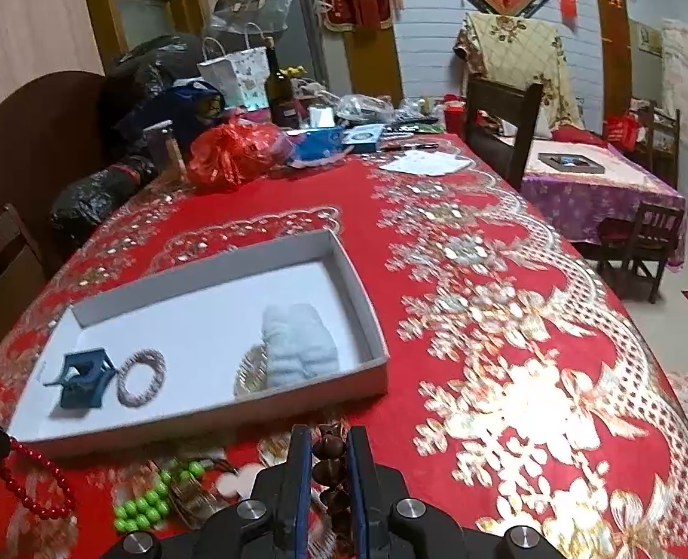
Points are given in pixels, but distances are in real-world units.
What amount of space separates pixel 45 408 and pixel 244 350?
22.9 centimetres

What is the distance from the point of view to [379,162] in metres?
0.717

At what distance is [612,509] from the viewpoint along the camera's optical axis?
0.144 metres

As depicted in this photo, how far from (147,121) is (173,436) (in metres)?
0.873

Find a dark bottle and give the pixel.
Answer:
(279, 83)

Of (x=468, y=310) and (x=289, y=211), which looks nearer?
(x=468, y=310)

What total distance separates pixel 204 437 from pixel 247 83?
1.076 m

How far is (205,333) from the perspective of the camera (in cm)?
33.1

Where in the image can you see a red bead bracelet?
[40,484]

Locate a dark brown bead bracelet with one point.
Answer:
(331, 466)

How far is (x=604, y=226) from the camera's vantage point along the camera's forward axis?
150.9cm

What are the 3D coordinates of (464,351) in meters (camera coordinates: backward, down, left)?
(-0.271, 0.053, -0.094)

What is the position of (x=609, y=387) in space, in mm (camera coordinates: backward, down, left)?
(-218, 70, -204)

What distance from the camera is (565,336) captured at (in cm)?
26.8

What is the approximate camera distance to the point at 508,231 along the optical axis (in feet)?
1.393

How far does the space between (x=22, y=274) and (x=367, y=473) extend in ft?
3.685

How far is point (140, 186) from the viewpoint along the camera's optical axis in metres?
1.048

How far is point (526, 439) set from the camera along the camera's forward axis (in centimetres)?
19.9

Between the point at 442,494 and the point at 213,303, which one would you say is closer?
the point at 442,494

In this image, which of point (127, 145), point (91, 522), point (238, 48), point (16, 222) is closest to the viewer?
point (91, 522)
